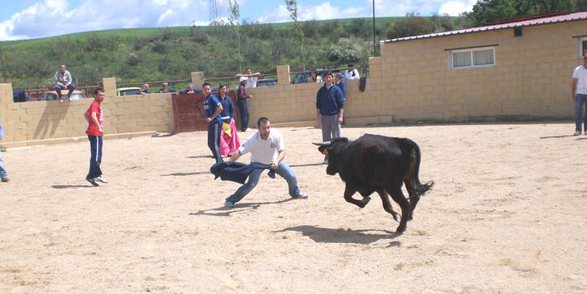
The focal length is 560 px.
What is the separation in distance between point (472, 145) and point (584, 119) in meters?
2.45

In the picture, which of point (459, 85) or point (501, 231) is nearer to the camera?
point (501, 231)

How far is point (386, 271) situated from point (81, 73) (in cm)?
4908

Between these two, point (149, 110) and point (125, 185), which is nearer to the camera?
point (125, 185)

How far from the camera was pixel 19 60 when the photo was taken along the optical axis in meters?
54.4

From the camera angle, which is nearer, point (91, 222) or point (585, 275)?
point (585, 275)

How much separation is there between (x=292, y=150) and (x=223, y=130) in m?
2.30

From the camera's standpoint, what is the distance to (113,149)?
16016mm

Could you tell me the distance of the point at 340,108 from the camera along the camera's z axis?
36.0 feet

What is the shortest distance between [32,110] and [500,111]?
586 inches

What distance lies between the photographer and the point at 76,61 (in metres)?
54.6

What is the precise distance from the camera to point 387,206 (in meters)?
6.37

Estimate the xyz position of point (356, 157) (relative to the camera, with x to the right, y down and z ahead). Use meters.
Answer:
(0.69, 0.12, 6.12)

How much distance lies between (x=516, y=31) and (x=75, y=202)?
13.4 metres

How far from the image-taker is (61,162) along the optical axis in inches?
557

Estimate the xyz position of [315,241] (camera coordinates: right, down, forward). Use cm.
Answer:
(23, 100, 597)

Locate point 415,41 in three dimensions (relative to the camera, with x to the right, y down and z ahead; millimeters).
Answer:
(3879, -3342, 17906)

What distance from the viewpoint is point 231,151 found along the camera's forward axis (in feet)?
40.4

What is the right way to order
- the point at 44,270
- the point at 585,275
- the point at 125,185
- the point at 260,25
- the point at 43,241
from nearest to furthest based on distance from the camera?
1. the point at 585,275
2. the point at 44,270
3. the point at 43,241
4. the point at 125,185
5. the point at 260,25

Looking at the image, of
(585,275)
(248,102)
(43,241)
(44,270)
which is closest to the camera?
(585,275)

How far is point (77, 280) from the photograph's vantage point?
200 inches

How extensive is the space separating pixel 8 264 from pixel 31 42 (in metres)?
78.6

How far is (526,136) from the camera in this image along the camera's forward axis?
12.8 m
